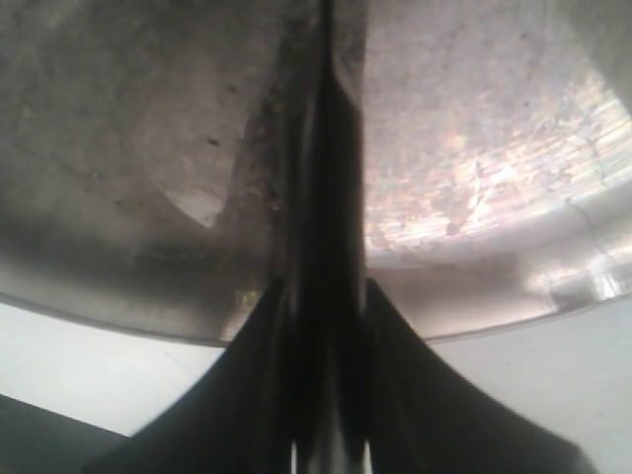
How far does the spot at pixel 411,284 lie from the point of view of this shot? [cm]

Looks like 14.9 cm.

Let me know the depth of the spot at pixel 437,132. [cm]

Its depth is about 11.3 cm.

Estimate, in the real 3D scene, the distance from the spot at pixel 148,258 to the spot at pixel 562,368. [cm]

Estimated: 16.3 cm.

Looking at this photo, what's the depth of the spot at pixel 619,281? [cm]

Roughly 15.2 cm.

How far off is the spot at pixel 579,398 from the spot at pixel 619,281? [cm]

About 8.4 cm, straight-line.

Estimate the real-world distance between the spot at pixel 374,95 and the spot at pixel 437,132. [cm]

1.8 cm

